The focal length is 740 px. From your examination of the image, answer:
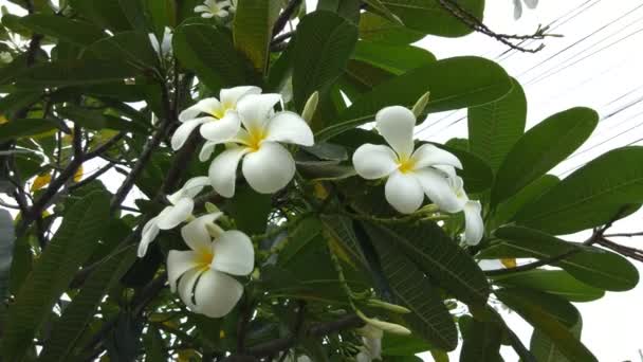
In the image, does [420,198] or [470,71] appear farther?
[470,71]

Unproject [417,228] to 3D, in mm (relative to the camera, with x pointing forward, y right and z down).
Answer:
(631, 81, 40)

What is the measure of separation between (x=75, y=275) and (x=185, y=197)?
0.22m

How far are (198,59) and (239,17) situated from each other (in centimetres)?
6

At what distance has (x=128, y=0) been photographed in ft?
2.69

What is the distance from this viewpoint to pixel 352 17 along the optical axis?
775 mm

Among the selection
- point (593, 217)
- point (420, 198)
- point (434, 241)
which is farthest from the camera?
point (593, 217)

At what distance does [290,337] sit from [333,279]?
3.8 inches

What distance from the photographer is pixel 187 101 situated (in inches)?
39.2

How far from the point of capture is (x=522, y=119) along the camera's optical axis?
873 mm

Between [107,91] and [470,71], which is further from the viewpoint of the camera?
[107,91]

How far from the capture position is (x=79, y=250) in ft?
2.12

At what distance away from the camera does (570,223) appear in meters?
0.84

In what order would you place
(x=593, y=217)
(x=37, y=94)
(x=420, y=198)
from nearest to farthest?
(x=420, y=198) → (x=593, y=217) → (x=37, y=94)

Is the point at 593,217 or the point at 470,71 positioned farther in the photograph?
the point at 593,217

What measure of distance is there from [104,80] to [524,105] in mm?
488

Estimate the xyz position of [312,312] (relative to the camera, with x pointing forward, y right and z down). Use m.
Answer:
(0.86, -0.01, 0.15)

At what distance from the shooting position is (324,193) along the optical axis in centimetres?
63

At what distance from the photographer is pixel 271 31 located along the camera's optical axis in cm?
68

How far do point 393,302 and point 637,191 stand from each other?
0.35 m

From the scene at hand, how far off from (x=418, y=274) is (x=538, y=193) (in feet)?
1.10

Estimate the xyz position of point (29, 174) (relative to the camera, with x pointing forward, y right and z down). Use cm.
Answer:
(122, -48, -1)

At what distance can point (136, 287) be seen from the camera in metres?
0.77
